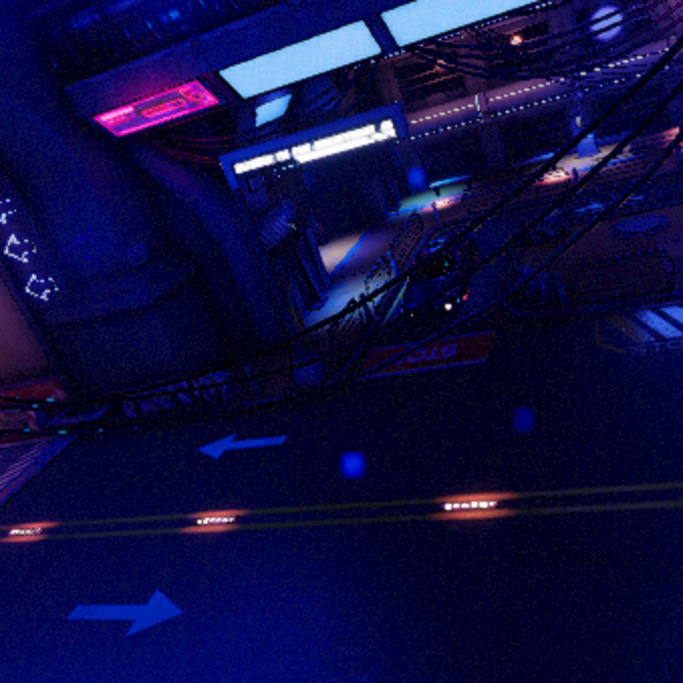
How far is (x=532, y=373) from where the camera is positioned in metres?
16.6

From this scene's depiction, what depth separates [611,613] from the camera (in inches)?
390

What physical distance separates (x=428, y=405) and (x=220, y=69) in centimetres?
1089

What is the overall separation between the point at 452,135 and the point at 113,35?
2278 centimetres

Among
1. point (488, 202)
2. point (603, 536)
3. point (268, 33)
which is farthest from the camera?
point (488, 202)

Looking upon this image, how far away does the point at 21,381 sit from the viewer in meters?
26.2

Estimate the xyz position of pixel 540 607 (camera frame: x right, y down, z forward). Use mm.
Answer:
(3239, 4233, 10452)

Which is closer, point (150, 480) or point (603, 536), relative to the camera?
point (603, 536)

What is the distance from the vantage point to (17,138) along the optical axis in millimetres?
19717

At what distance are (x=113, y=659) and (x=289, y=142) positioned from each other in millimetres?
12157

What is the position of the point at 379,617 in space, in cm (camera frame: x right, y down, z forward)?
(71, 473, 1149)

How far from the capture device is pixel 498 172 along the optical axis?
3656 cm

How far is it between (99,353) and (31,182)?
6060 millimetres

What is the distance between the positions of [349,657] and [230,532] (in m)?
5.03

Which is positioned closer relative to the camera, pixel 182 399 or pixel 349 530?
pixel 349 530

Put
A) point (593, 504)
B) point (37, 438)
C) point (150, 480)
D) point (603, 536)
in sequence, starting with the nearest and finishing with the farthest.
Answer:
point (603, 536) < point (593, 504) < point (150, 480) < point (37, 438)

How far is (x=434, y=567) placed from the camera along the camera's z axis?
39.5 feet

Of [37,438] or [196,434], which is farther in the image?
[37,438]

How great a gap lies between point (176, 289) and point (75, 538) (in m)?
8.73

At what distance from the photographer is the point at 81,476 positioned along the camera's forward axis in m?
20.4

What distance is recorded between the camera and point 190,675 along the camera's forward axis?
1192 centimetres

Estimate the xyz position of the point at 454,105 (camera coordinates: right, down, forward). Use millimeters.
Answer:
(6372, -13275, 34862)

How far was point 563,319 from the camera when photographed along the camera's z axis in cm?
1865
